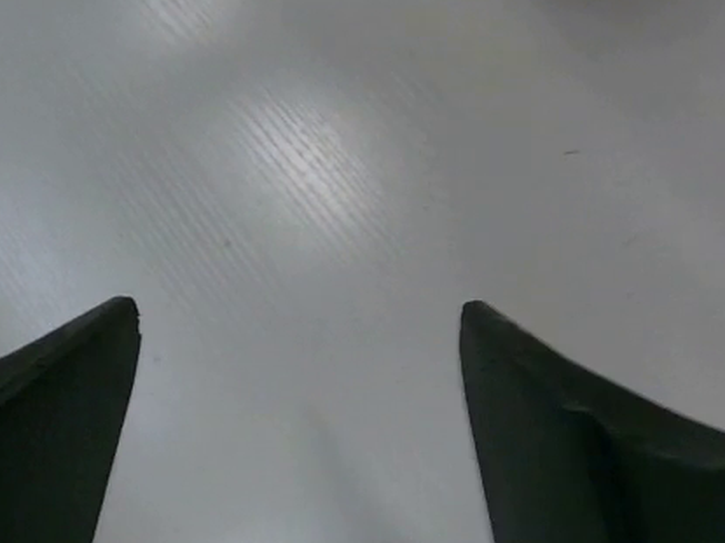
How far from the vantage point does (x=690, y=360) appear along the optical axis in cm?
29.9

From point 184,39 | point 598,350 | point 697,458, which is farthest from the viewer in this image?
point 184,39

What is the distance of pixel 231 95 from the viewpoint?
0.320m

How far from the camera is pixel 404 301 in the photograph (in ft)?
1.012

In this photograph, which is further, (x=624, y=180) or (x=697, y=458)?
(x=624, y=180)

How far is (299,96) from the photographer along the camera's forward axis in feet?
1.044

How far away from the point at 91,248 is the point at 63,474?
0.231 meters

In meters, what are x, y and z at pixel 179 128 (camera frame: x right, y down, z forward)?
(-0.088, -0.069, 0.321)

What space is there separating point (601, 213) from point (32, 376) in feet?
0.861

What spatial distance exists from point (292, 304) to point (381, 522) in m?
0.102

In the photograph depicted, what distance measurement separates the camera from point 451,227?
1.015 feet

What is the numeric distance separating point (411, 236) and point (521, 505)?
21.0 centimetres

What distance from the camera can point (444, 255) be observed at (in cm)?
30.9

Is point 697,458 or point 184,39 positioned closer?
point 697,458

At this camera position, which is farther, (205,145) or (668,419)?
(205,145)

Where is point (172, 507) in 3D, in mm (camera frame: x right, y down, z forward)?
(-86, 105, 309)

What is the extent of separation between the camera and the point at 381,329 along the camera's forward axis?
30.8cm

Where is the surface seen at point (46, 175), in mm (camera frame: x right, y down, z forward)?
(-154, -47, 323)

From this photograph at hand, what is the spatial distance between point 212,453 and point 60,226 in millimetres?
130

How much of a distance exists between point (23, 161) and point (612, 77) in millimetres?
282

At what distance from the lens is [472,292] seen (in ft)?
1.007

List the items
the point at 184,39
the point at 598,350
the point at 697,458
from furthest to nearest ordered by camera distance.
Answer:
the point at 184,39 > the point at 598,350 > the point at 697,458

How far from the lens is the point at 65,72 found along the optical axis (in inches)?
12.86
